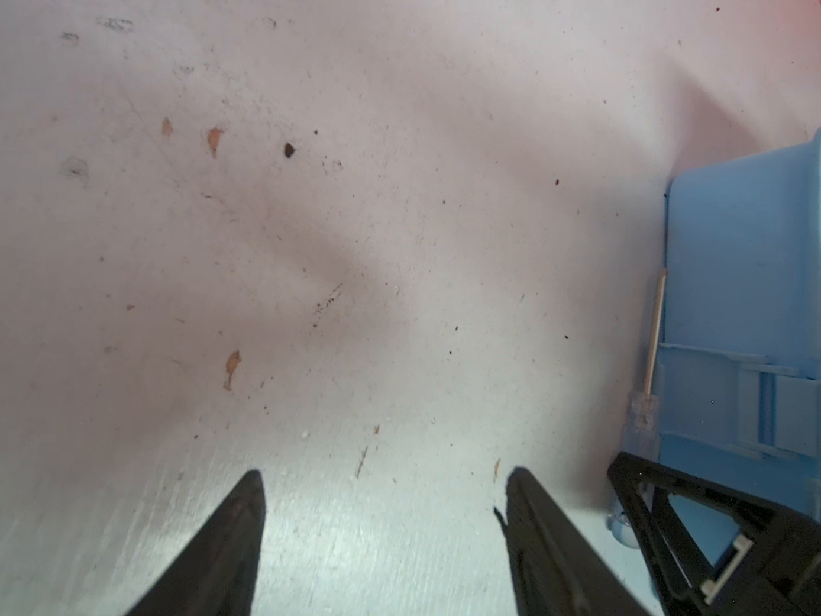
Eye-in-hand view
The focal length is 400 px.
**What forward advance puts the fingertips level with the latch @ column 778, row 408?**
3.1 in forward.

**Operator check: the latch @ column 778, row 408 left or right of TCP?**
I'd say right.

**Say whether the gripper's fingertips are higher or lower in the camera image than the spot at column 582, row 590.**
In the camera image, the gripper's fingertips appear higher than the spot at column 582, row 590.

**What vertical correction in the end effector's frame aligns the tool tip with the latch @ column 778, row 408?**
Shift 2.0 in down.

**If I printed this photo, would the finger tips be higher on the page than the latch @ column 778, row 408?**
No.

